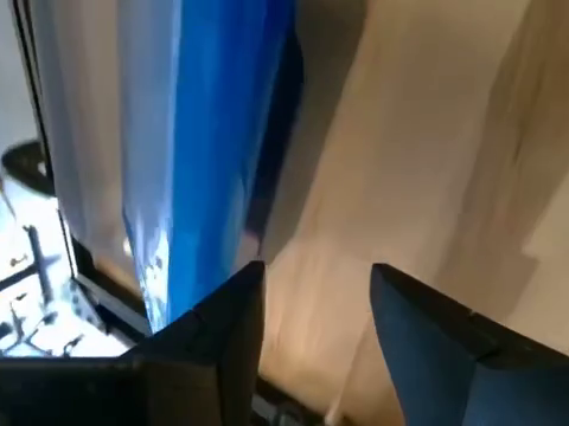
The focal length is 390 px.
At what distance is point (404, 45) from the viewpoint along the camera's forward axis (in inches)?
7.09

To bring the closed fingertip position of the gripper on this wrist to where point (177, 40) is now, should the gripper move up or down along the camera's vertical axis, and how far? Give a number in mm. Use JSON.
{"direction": "up", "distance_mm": 79}

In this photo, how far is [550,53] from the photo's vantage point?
0.153m

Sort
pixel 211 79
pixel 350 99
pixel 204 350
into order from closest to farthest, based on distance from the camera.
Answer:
pixel 204 350
pixel 211 79
pixel 350 99

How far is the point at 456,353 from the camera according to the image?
61mm

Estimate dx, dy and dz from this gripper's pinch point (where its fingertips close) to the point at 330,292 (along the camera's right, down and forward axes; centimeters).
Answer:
(2.0, 3.6, 15.9)

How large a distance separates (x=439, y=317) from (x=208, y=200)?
11.1 centimetres

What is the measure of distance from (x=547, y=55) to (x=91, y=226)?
1.305 feet

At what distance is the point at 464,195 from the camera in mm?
194

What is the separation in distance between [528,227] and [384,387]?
160 millimetres

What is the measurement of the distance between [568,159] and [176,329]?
177mm

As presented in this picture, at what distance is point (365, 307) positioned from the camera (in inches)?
10.13

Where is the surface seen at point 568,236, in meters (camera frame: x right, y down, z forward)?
(0.132, 0.011, 0.175)

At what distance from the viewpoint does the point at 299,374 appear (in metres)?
0.324

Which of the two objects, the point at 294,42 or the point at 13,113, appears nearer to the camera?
the point at 294,42

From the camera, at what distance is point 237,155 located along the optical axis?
0.156 metres

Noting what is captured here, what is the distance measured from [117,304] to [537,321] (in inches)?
15.29

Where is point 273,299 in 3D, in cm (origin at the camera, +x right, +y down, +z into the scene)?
(-0.9, 6.9, 30.3)

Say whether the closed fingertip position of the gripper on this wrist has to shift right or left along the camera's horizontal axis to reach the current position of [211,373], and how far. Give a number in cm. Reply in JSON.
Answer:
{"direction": "left", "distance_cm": 2.3}

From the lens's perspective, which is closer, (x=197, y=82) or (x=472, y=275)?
(x=197, y=82)

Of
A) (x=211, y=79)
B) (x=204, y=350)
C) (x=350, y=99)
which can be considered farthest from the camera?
(x=350, y=99)

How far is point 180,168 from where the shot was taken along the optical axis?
0.153m

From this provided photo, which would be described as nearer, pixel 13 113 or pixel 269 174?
pixel 269 174

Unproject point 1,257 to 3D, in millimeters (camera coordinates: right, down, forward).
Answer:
(-2229, 351, 3021)

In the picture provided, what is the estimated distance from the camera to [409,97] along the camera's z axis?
0.188 m

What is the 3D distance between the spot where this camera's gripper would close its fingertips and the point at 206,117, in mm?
77

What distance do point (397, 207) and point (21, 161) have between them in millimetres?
366
